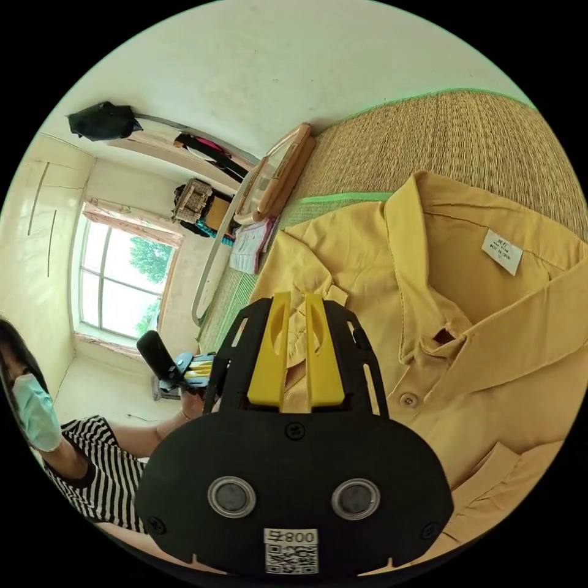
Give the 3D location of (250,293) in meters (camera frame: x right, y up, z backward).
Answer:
(-0.134, 0.013, -0.500)

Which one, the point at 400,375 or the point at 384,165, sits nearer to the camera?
the point at 400,375

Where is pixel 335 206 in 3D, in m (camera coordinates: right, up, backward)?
(0.072, 0.166, -0.281)

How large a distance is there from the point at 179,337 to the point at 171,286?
1.16 metres

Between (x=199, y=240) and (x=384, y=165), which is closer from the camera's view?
(x=384, y=165)

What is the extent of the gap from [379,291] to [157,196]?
134.00 inches

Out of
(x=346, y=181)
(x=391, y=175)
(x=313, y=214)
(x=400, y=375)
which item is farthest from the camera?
(x=313, y=214)

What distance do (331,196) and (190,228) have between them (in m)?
2.77

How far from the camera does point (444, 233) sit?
0.423ft

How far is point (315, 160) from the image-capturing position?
39.7 centimetres

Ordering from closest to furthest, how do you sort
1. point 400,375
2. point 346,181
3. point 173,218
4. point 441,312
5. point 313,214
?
point 441,312 → point 400,375 → point 346,181 → point 313,214 → point 173,218

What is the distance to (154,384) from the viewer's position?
288.6cm

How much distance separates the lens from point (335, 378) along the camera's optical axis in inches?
2.60

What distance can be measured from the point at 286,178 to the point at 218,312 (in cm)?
62.9

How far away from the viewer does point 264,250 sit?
481 millimetres

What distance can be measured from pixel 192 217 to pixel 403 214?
237.2cm

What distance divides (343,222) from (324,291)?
114mm

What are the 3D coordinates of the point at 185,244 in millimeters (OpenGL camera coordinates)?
(-1909, 937, -2536)

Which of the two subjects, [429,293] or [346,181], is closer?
[429,293]

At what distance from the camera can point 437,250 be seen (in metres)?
0.13

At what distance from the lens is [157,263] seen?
2.48 m

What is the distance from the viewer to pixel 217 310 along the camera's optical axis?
2.622 ft

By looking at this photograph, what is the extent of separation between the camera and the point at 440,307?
3.93 inches
